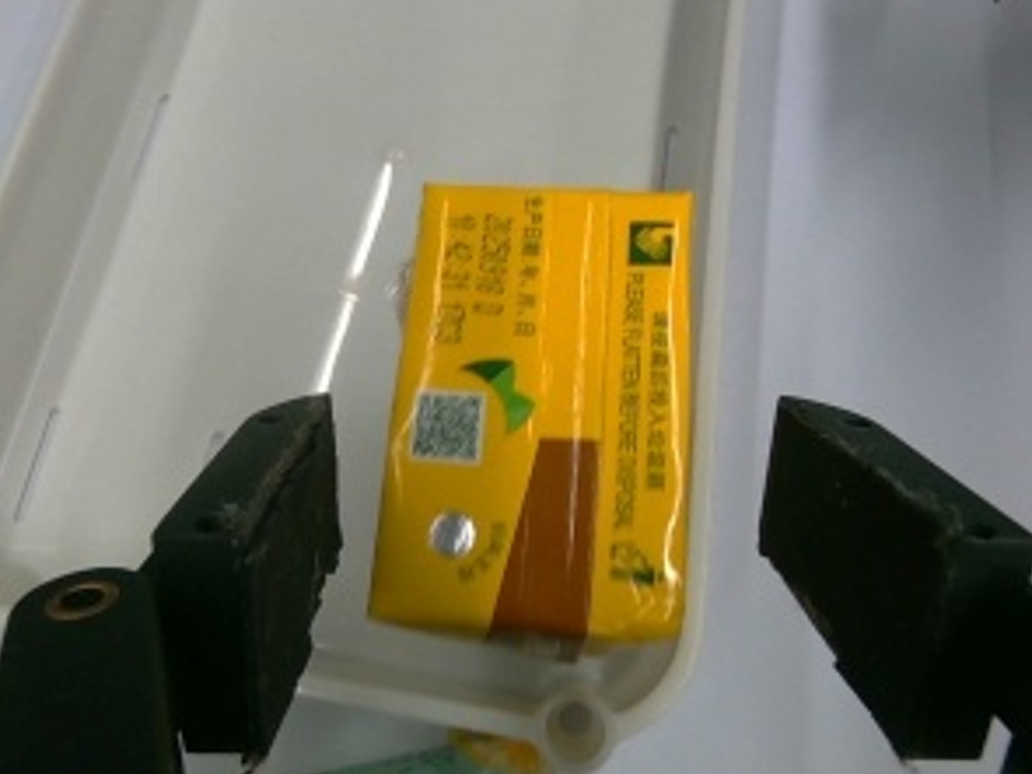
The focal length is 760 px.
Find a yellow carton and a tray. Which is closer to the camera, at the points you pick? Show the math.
Yellow carton: pixel (533, 481), depth ≈ 9.8 cm
Tray: pixel (173, 295), depth ≈ 24.0 cm
Compare the depths: 9.8 < 24.0
Answer: yellow carton
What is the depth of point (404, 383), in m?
0.105
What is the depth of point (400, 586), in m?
0.097
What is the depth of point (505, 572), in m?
0.096
